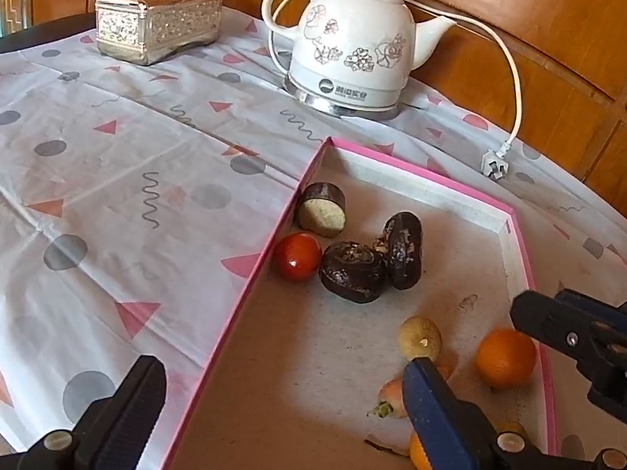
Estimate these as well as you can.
After turning the picture upside down, would the tomato at (298, 253) end up nearer the bottom edge than the kettle?
=> no
If y increases upward from the bottom of the image, is the y of the tomato at (298, 253) minus the y of the kettle positive or negative?
=> negative
